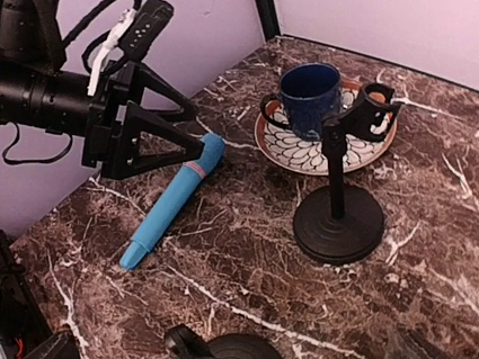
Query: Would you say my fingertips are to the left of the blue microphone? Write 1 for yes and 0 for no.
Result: 0
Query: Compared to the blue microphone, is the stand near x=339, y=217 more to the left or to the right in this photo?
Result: Right
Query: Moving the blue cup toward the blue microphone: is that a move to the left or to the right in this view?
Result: Left
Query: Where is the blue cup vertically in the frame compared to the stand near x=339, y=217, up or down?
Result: Up
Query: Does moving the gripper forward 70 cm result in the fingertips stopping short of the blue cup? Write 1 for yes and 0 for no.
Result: 0
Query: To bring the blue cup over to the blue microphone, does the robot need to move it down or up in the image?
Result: Down
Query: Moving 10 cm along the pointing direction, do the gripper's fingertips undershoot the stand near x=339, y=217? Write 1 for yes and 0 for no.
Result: 1
